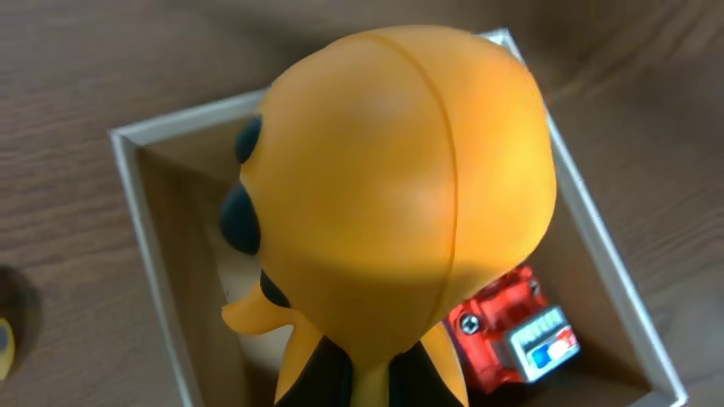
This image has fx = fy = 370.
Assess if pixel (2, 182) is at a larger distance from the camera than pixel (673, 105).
no
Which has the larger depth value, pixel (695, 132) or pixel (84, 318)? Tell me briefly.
Pixel (695, 132), I'd say.
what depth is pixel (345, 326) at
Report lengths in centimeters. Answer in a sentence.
It's about 7.1 centimeters away.
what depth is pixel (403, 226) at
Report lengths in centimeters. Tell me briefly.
Around 6.6 centimeters.
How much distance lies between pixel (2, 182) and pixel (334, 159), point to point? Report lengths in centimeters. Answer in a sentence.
It's about 27.3 centimeters.
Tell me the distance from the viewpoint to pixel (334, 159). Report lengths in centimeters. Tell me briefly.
About 6.8 centimeters.
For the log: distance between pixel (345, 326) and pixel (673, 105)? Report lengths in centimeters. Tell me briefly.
Just about 38.4 centimeters.
